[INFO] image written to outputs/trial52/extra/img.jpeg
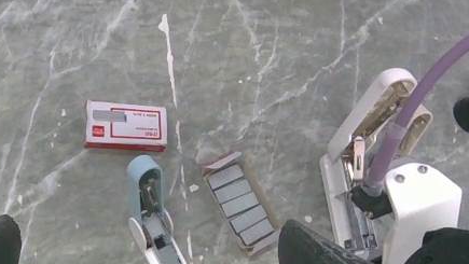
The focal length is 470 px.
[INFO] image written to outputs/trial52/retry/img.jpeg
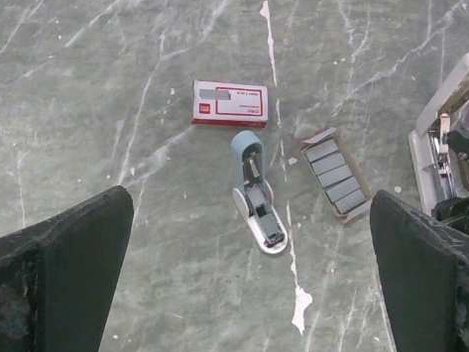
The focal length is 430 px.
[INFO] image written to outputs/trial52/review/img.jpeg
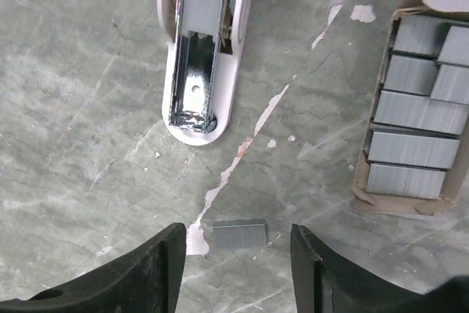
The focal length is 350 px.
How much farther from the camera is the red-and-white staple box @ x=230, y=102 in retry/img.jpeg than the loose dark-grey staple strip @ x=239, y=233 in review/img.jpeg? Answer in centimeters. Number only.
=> 22.2
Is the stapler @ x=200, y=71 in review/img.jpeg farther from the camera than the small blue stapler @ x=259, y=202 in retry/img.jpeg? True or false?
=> false
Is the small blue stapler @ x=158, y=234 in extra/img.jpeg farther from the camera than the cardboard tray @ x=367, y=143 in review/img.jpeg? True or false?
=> true
